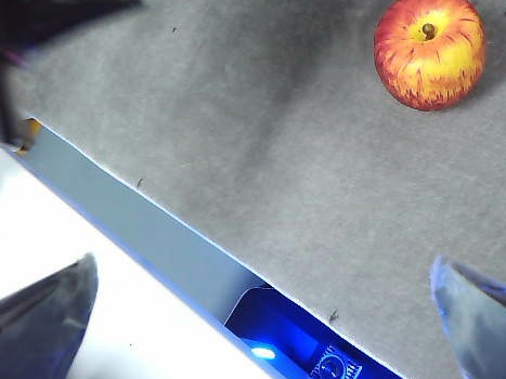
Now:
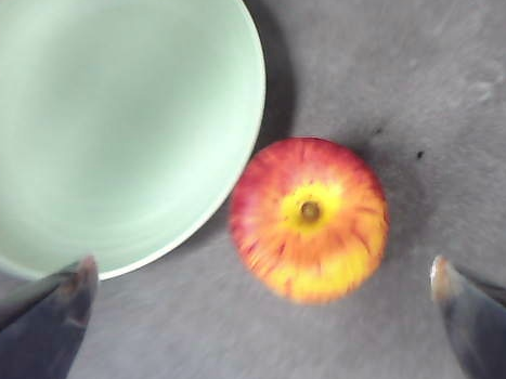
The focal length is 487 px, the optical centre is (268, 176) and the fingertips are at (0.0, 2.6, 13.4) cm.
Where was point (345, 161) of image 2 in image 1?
out of view
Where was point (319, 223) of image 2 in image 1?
[435, 35]
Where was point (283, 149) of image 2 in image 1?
out of view
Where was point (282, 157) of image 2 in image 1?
[406, 2]
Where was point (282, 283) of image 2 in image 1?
[414, 72]
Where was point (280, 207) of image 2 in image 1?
[408, 31]
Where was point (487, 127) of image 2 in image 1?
out of view
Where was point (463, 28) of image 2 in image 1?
out of view
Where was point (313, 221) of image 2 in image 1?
[431, 35]
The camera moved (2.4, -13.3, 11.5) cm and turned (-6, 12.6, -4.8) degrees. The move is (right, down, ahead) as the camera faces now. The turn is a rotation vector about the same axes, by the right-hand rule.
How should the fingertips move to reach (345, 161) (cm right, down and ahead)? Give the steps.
Same point in image 1: out of view, so can't triangulate
Depth by eye ≈ 19.8 cm
Right of the camera = (x - centre x) × depth / focal length = (345 - 268) × 19.8 / 487 = 3.1 cm
Down from the camera = (y - centre y) × depth / focal length = (161 - 176) × 19.8 / 487 = -0.6 cm
From the fingertips = (right, down, depth) - fingertips = (3.1, -0.6, 19.8) - (0.0, 2.6, 13.4) = (3.1, -3.2, 6.4) cm
Would the fingertips close on that exact spot? no
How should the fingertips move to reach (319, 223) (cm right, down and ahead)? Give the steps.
Same point in image 1: (435, 35)
Lens distortion: small
Corrected for the turn = (435, 35) rotated by (6, -12.6, 4.8) degrees = (339, -3)
Shift in y = -3 - 223 = -226 px
Pixels from centre = -3 - 176 = -179 px
Depth = (focal length × move down - pixels from centre × move ahead) / shift = (487 × (-13.3) - (-179) × 11.5) / (-226) = (-6477.1 - (-2058.5)) / (-226) = -4418.6 / (-226) = 19.6 cm
Right of the camera = (x - centre x) × depth / focal length = (319 - 268) × 19.6 / 487 = 2.1 cm
Down from the camera = (y - centre y) × depth / focal length = (223 - 176) × 19.6 / 487 = 1.9 cm
From the fingertips = (right, down, depth) - fingertips = (2.1, 1.9, 19.6) - (0.0, 2.6, 13.4) = (2.1, -0.7, 6.2) cm
Would the fingertips close on that exact spot? no
